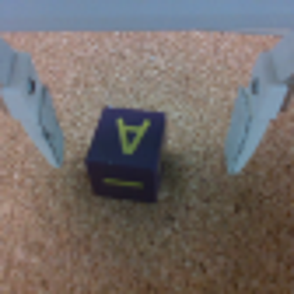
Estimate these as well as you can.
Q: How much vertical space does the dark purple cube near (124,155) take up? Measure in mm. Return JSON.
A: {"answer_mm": 34}
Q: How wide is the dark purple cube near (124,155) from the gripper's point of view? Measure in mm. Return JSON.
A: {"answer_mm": 33}
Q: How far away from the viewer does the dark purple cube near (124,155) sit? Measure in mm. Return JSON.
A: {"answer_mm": 170}
